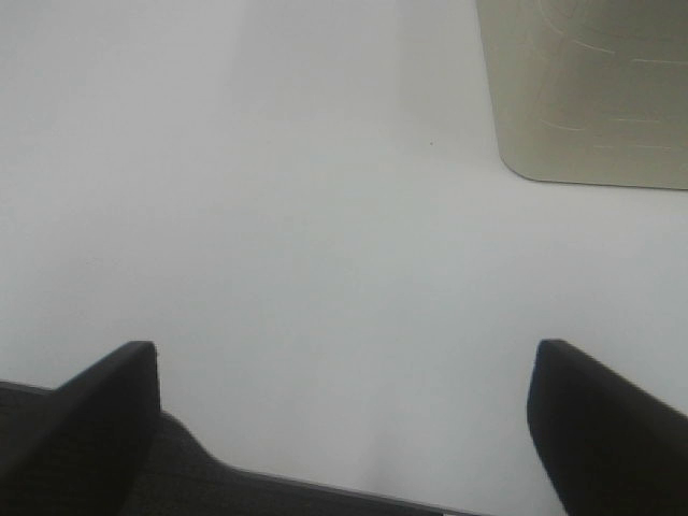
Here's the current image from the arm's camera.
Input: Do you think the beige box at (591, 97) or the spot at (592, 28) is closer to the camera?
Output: spot at (592, 28)
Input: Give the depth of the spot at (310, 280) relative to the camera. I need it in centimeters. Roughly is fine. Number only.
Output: 38
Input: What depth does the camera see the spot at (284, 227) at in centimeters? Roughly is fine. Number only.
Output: 41
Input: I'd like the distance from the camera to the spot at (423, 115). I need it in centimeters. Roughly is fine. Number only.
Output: 48
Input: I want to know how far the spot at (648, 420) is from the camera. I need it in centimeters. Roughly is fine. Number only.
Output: 8
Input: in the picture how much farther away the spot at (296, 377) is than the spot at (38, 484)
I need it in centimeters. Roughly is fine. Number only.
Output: 27
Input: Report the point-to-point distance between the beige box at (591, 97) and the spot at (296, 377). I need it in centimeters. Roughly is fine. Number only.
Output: 26
